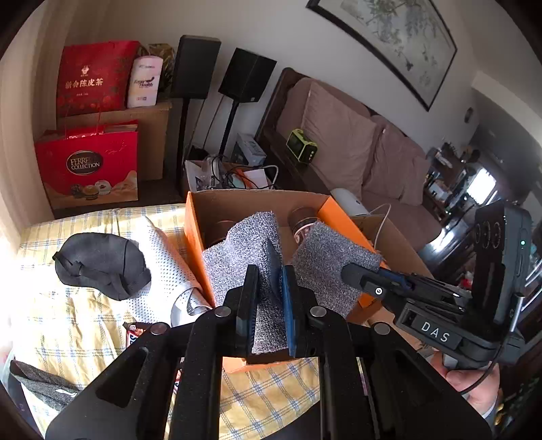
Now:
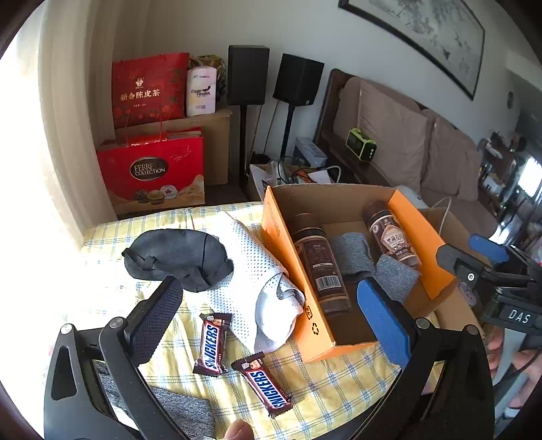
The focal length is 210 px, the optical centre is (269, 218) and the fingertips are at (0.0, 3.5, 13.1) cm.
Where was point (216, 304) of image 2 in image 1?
[138, 313]
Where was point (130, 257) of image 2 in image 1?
[59, 261]
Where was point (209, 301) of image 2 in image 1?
[131, 310]
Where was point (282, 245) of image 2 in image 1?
[197, 256]
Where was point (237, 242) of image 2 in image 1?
[153, 252]
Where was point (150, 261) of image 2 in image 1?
[77, 266]
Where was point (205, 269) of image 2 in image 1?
[126, 277]
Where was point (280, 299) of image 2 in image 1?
[191, 315]
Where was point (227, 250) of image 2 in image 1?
[145, 258]
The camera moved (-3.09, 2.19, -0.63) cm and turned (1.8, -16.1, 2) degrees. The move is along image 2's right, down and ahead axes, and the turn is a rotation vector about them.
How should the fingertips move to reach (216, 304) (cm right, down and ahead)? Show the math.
Match in image 1: (138, 313)
Lens distortion: too large to triangulate
Depth by eye: about 24.4 cm
Right of the camera: about -6.6 cm
Down from the camera: about 10.9 cm
From the fingertips = (right, down, depth) - fingertips = (-6.6, 10.9, 24.4) - (0.0, 3.5, 13.1) = (-6.6, 7.4, 11.3) cm
Between the fingers? no
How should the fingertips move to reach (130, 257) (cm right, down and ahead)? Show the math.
Match in image 1: (59, 261)
Lens distortion: too large to triangulate
Depth by eye: about 27.0 cm
Right of the camera: about -21.7 cm
Down from the camera: about 6.1 cm
From the fingertips = (right, down, depth) - fingertips = (-21.7, 6.1, 27.0) - (0.0, 3.5, 13.1) = (-21.7, 2.6, 13.9) cm
Between the fingers? no
